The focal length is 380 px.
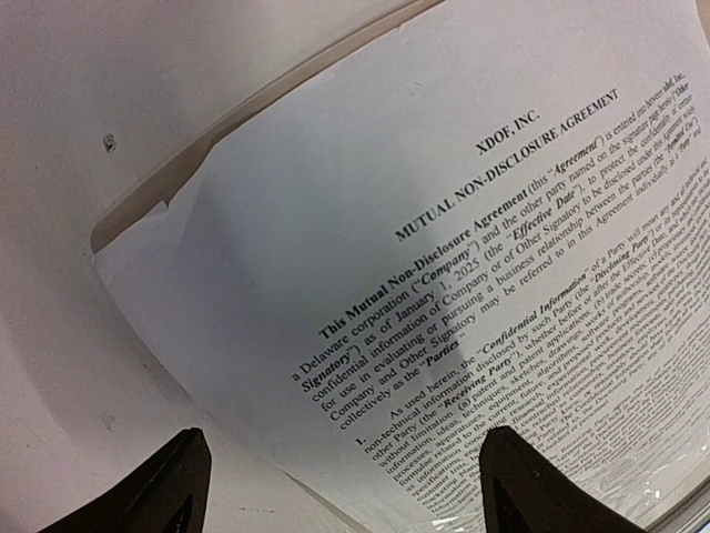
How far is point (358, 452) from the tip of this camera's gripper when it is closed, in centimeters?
1.8

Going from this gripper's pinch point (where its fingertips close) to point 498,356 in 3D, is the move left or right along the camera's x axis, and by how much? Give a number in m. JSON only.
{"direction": "right", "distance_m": 0.046}

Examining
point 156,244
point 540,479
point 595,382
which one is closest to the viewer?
point 540,479

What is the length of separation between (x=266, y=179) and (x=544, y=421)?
0.121 metres

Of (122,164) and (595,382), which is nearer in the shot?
(122,164)

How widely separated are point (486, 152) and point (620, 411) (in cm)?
12.4

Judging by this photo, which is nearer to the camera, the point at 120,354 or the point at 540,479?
the point at 540,479

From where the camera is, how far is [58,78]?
0.072 meters

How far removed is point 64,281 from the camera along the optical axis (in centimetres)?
8.7

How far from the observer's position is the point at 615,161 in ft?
0.295

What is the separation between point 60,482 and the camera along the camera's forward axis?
0.354ft

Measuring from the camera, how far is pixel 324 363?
0.324 feet

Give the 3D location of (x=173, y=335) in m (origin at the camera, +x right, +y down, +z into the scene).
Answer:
(-0.046, 0.020, 0.094)

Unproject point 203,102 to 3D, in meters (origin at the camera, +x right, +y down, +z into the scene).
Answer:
(-0.033, -0.037, 0.079)

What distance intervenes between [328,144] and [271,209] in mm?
20

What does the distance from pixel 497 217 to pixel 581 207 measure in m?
0.029

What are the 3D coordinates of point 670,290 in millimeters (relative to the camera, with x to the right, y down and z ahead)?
(123, 11, 105)

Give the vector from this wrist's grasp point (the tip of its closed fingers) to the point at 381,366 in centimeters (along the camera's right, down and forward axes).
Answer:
(1.0, -2.4, 0.8)

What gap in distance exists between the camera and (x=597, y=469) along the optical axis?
0.421 ft

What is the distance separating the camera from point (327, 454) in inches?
4.26

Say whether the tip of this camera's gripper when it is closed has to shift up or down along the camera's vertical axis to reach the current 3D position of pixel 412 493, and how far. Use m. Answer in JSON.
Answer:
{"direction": "down", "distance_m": 0.031}

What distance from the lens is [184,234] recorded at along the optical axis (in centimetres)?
8.7

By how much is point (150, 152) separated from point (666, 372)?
0.667 ft

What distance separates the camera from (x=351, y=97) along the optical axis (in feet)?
0.266

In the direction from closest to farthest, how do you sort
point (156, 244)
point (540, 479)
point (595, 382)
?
point (540, 479) → point (156, 244) → point (595, 382)

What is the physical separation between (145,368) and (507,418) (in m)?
0.115

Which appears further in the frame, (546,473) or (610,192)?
(610,192)
